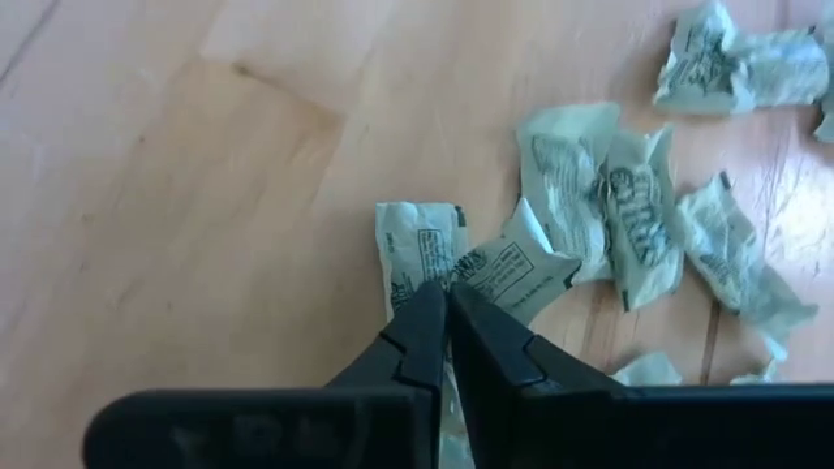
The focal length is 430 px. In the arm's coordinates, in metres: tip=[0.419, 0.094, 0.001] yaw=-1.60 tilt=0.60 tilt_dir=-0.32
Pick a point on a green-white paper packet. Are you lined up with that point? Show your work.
Green-white paper packet: pixel (647, 254)
Where the gripper would land, going straight down: (445, 306)
Gap right in the image: about 0.061 m
Gap up in the image: about 0.015 m
Image right, in the arm's axes = (cos(yaw), sin(yaw)) = (cos(-1.60), sin(-1.60)) = (-0.029, -1.000)
Image up, in the arm's axes = (-sin(yaw), cos(yaw)) = (1.000, -0.029)
Move = gap right * image right + gap up * image up = 0.061 * (-0.029, -1.000) + 0.015 * (1.000, -0.029) = (0.013, -0.061) m
Goal = tip + move = (0.419, 0.094) + (0.013, -0.061) = (0.432, 0.033) m
Length of the move = sqrt(0.013^2 + (-0.061)^2) = 0.062 m
Lined up (within 0.02 m)? 0.062 >= 0.02, so no
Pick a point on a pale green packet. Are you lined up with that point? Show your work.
Pale green packet: pixel (719, 240)
Where the gripper would land, going straight down: (445, 306)
Gap right in the image: about 0.092 m
Gap up in the image: about 0.022 m
Image right, in the arm's axes = (cos(yaw), sin(yaw)) = (cos(-1.60), sin(-1.60)) = (-0.029, -1.000)
Image up, in the arm's axes = (-sin(yaw), cos(yaw)) = (1.000, -0.029)
Move = gap right * image right + gap up * image up = 0.092 * (-0.029, -1.000) + 0.022 * (1.000, -0.029) = (0.019, -0.093) m
Goal = tip + move = (0.419, 0.094) + (0.019, -0.093) = (0.438, 0.001) m
Length of the move = sqrt(0.019^2 + (-0.093)^2) = 0.095 m
Lined up (within 0.02 m)? 0.095 >= 0.02, so no
